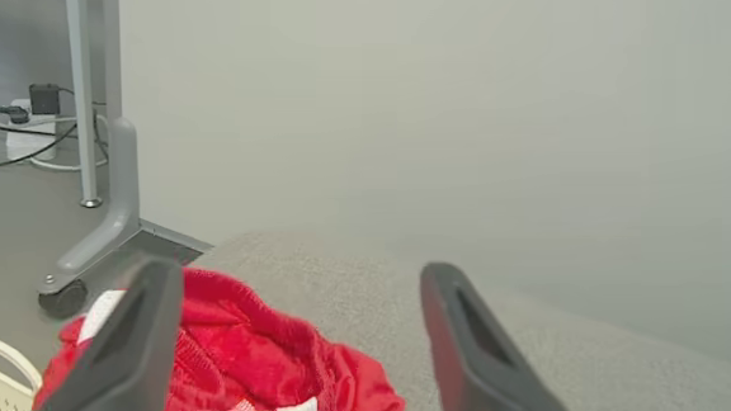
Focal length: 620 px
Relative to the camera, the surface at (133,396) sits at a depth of 7.5 cm.
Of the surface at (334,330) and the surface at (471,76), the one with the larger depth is the surface at (471,76).
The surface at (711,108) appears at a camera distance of 63.5 cm.
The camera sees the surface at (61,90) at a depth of 140.3 cm.
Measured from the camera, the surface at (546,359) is 42.2 cm away.
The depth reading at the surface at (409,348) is 40.7 cm.
